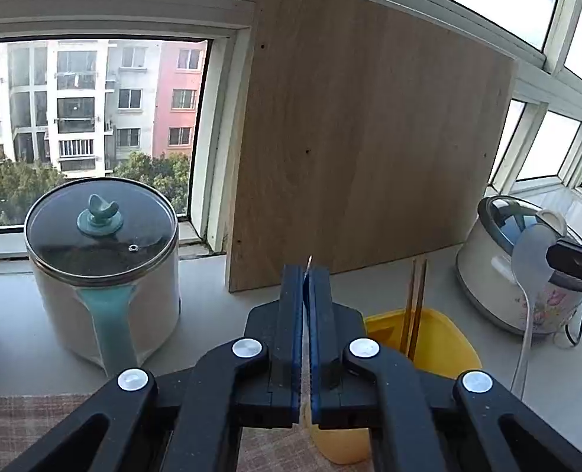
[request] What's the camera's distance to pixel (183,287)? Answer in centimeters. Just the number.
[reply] 49
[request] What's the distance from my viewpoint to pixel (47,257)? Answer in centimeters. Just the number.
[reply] 28
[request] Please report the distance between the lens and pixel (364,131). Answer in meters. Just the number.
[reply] 0.47
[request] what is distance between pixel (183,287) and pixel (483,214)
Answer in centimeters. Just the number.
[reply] 49
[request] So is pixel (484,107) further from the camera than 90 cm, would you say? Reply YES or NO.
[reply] NO
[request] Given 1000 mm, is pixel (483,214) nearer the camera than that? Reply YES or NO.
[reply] YES
